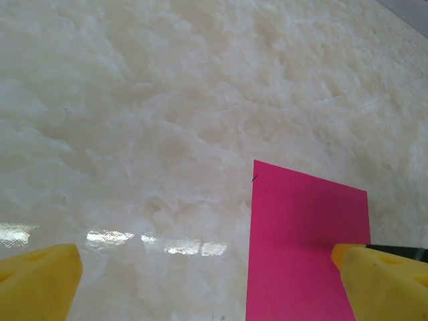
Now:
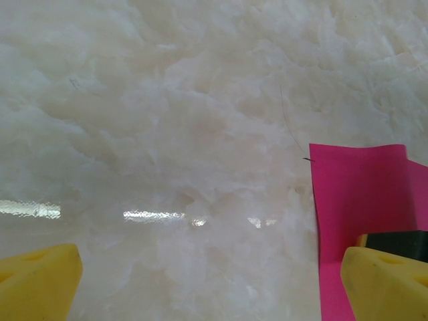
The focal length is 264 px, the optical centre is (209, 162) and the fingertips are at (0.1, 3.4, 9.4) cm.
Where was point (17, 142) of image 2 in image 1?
[17, 156]
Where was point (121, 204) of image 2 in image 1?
[100, 209]
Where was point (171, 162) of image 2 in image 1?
[143, 177]
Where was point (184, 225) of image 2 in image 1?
[152, 228]
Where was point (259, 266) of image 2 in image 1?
[214, 265]
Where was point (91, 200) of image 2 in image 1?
[75, 205]
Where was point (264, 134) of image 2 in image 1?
[221, 157]
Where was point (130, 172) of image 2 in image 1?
[108, 183]
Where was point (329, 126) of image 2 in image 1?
[276, 153]
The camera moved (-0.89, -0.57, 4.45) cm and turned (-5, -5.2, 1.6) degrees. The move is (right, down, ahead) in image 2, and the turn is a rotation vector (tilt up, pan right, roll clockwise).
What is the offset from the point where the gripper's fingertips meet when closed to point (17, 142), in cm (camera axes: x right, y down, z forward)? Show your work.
Match in image 1: (17, 156)
Lens distortion: small
Corrected for the turn = (17, 156) rotated by (5, 5.2, -1.6) degrees = (50, 139)
Disparity in x = 50 - 17 = 33 px
Pixels from centre = 50 - 209 = -159 px
Depth = (focal length * move right - pixels from centre * move ahead) / disparity = (264 * (-0.89) - (-159) * 4.45) / 33 = (-234.96 - (-707.55)) / 33 = 472.59 / 33 = 14.3 cm
Right of the camera ≈ -10.6 cm
Down from the camera ≈ -1.1 cm
Offset = (right, down, depth) - fingertips = (-10.6, -1.1, 14.3) - (0.1, 3.4, 9.4) = (-10.7, -4.5, 4.9) cm
If I closed now, would that point be between the fingertips? no
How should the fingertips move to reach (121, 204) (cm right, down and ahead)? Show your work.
Match in image 1: (100, 209)
Lens distortion: small
Corrected for the turn = (100, 209) rotated by (5, 5.2, -1.6) degrees = (129, 187)
Disparity in y = 187 - 204 = -17 px
Pixels from centre = 187 - 162 = 25 px
Depth = (focal length * move down - pixels from centre * move ahead) / disparity = (264 * (-0.57) - 25 * 4.45) / (-17) = (-150.48 - 111.25) / (-17) = -261.73 / (-17) = 15.4 cm
Right of the camera = (x - centre x) * depth / focal length = (121 - 209) * 15.4 / 264 = -5.1 cm
Down from the camera = (y - centre y) * depth / focal length = (204 - 162) * 15.4 / 264 = 2.5 cm
Offset = (right, down, depth) - fingertips = (-5.1, 2.5, 15.4) - (0.1, 3.4, 9.4) = (-5.2, -0.9, 6.0) cm
If I closed now, would that point be between the fingertips? no
